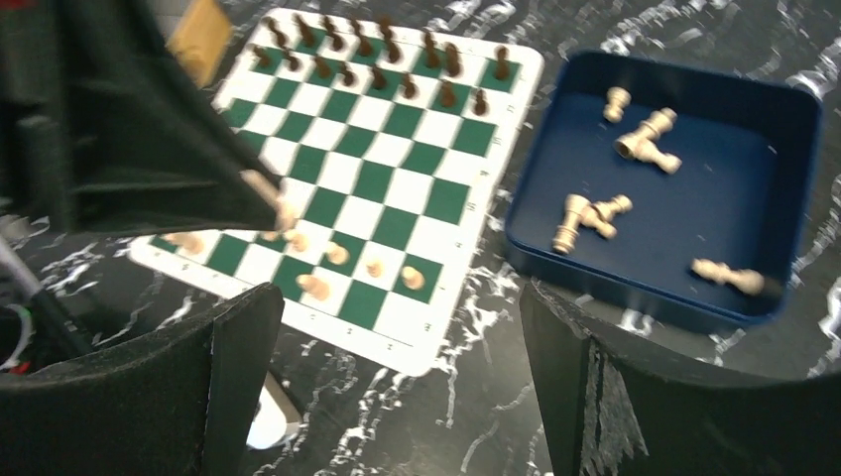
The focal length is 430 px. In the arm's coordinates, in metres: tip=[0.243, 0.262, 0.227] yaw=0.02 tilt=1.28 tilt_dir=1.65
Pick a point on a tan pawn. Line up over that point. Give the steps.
Tan pawn: pixel (617, 94)
Spot straight below the gripper: (464, 365)
Error right in the picture ≈ 0.149 m
Error up in the picture ≈ 0.222 m
Picture right, in the arm's axes = (cos(yaw), sin(yaw)) = (cos(0.02), sin(0.02)) = (1.000, 0.020)
Picture up, in the arm's axes = (-sin(yaw), cos(yaw)) = (-0.020, 1.000)
Move = error right * picture right + error up * picture up = 0.149 * (1.000, 0.020) + 0.222 * (-0.020, 1.000) = (0.145, 0.225) m
Goal = tip + move = (0.243, 0.262) + (0.145, 0.225) = (0.388, 0.487) m
Distance to move = sqrt(0.145^2 + 0.225^2) = 0.268 m
Already lined up (within 0.02 m)? 0.268 >= 0.02, so no
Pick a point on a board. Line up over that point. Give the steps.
Board: pixel (390, 161)
Spot straight below the gripper: (464, 365)
Error right in the picture ≈ -0.060 m
Error up in the picture ≈ 0.191 m
Picture right, in the arm's axes = (cos(yaw), sin(yaw)) = (cos(0.02), sin(0.02)) = (1.000, 0.020)
Picture up, in the arm's axes = (-sin(yaw), cos(yaw)) = (-0.020, 1.000)
Move = error right * picture right + error up * picture up = -0.060 * (1.000, 0.020) + 0.191 * (-0.020, 1.000) = (-0.064, 0.190) m
Goal = tip + move = (0.243, 0.262) + (-0.064, 0.190) = (0.179, 0.452) m
Distance to move = sqrt((-0.064)^2 + 0.190^2) = 0.200 m
Already lined up (within 0.02 m)? 0.200 >= 0.02, so no
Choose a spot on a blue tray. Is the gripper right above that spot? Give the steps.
Blue tray: pixel (719, 212)
Spot straight below the gripper: (464, 365)
Error right in the picture ≈ 0.211 m
Error up in the picture ≈ 0.110 m
Picture right, in the arm's axes = (cos(yaw), sin(yaw)) = (cos(0.02), sin(0.02)) = (1.000, 0.020)
Picture up, in the arm's axes = (-sin(yaw), cos(yaw)) = (-0.020, 1.000)
Move = error right * picture right + error up * picture up = 0.211 * (1.000, 0.020) + 0.110 * (-0.020, 1.000) = (0.209, 0.114) m
Goal = tip + move = (0.243, 0.262) + (0.209, 0.114) = (0.452, 0.376) m
Distance to move = sqrt(0.209^2 + 0.114^2) = 0.238 m
Lined up (within 0.02 m)? 0.238 >= 0.02, so no
